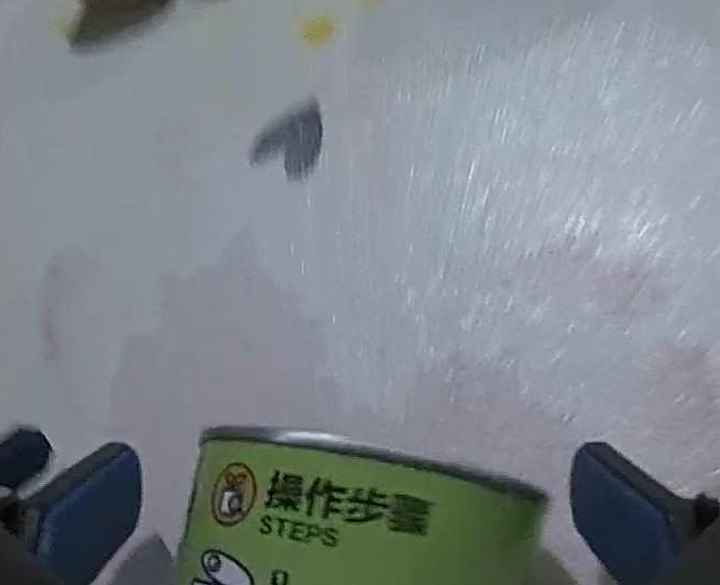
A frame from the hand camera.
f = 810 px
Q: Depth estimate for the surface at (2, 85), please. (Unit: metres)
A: 0.385 m
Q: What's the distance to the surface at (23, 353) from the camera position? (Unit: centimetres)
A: 29.2 cm
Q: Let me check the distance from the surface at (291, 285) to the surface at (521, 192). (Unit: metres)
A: 0.076 m
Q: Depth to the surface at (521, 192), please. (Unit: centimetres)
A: 22.9 cm
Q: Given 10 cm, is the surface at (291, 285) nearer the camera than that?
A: no
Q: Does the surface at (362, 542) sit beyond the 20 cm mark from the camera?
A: no
